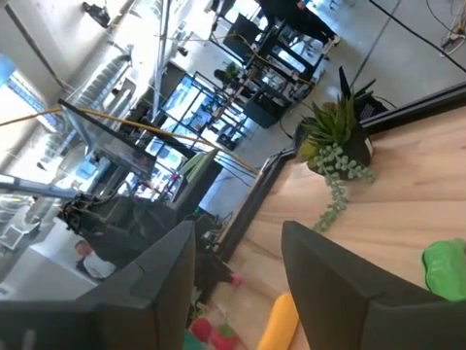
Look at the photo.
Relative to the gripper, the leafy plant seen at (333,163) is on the right.
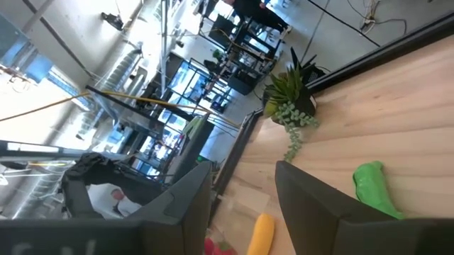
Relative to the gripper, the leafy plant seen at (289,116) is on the right.
